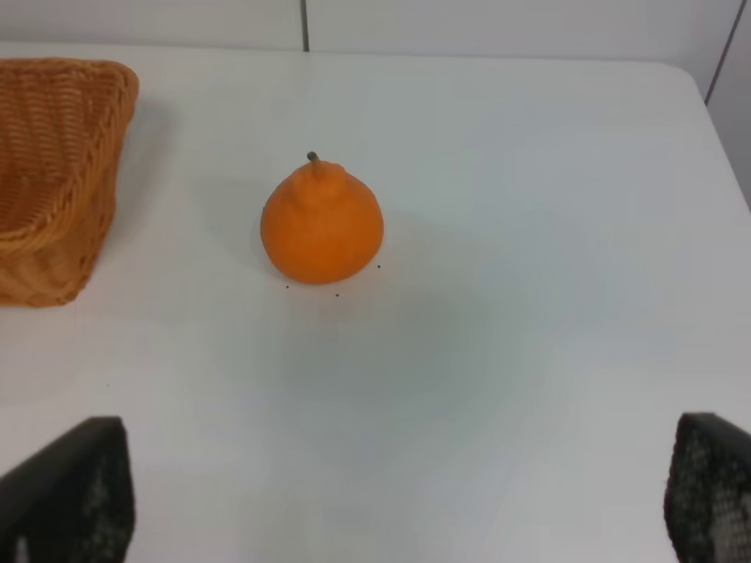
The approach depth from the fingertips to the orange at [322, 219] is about 333 mm.
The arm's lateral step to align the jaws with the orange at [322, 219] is 36 mm to the left.
